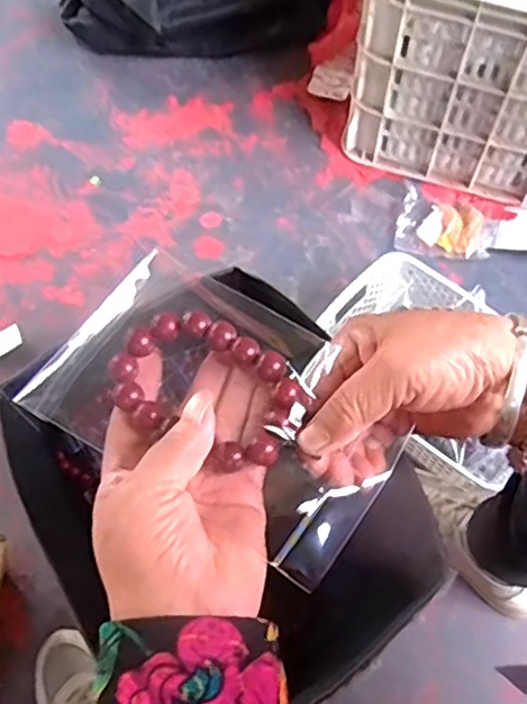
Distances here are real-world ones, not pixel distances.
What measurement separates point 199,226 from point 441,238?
1.160 feet

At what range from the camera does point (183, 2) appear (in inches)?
44.42

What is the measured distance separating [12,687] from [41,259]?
1.863ft

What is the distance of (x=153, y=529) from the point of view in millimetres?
262

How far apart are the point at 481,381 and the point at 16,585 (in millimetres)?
655

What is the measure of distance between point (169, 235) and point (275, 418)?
725 millimetres

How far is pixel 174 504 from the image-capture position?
27.3cm

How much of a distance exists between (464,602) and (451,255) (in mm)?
489

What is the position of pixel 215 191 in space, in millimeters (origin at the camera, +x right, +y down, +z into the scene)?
(-71, -237, 1044)

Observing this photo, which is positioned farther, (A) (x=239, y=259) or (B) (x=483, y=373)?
(A) (x=239, y=259)

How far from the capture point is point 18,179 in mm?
1056

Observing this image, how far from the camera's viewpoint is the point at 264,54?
1.17 metres

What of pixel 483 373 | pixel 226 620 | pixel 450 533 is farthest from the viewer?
pixel 450 533

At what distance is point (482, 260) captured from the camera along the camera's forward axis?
3.213ft

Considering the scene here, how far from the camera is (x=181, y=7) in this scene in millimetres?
1131

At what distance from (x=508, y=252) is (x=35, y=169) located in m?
0.72

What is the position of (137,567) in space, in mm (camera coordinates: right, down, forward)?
(-49, 85, 260)

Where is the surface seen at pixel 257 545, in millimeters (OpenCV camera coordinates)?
(-2, 87, 293)

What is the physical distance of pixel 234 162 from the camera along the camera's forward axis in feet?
3.53

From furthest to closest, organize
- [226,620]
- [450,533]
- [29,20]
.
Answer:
[29,20]
[450,533]
[226,620]

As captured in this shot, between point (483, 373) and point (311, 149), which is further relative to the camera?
point (311, 149)

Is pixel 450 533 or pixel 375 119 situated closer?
pixel 450 533

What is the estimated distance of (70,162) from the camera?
1.07 meters
